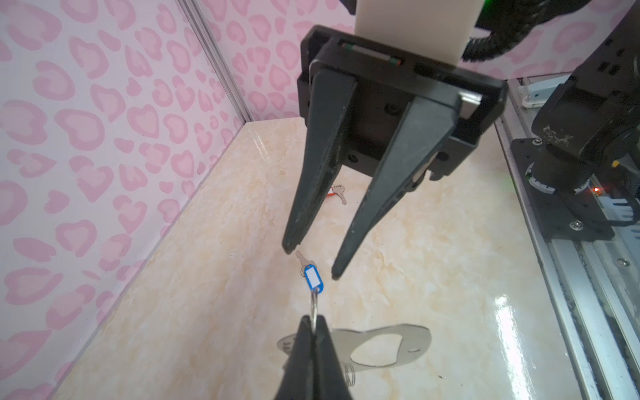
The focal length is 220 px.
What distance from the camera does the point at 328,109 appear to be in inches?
4.01

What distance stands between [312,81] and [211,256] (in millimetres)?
438

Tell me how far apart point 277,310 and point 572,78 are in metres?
0.491

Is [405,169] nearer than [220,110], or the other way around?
[405,169]

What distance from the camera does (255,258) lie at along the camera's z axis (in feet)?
1.419

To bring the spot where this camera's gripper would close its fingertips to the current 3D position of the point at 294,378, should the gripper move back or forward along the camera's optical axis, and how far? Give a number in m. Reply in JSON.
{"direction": "back", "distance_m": 0.031}

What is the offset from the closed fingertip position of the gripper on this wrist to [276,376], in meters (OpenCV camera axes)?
(-0.046, 0.174, 0.211)

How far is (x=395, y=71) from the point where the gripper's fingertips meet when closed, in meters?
0.114

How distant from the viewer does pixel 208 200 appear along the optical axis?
58.4 cm

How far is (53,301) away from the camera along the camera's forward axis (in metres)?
0.398

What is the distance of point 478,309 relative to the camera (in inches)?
11.41

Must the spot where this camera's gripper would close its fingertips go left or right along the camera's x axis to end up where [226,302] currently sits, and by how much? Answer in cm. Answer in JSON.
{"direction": "left", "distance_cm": 14.8}

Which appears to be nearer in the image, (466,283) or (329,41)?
(329,41)

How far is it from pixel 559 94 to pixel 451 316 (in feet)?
0.977

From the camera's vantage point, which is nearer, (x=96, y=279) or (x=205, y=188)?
(x=96, y=279)

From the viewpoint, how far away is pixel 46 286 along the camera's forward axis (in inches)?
15.36

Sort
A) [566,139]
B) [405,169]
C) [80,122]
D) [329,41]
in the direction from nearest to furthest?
[405,169] → [329,41] → [566,139] → [80,122]

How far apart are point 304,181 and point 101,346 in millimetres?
553

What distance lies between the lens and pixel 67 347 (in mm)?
417

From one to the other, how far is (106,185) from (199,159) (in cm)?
23.7

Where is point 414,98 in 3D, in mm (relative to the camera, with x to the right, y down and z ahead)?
(45, -41, 98)

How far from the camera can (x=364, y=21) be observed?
0.362ft

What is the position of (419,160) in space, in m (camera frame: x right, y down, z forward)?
(0.045, -0.015, 0.092)

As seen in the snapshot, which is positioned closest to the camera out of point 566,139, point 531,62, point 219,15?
point 566,139

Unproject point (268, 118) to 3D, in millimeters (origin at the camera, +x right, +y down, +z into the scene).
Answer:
(-157, -280, 830)

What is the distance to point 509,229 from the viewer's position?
340 millimetres

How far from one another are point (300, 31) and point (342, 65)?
61.3cm
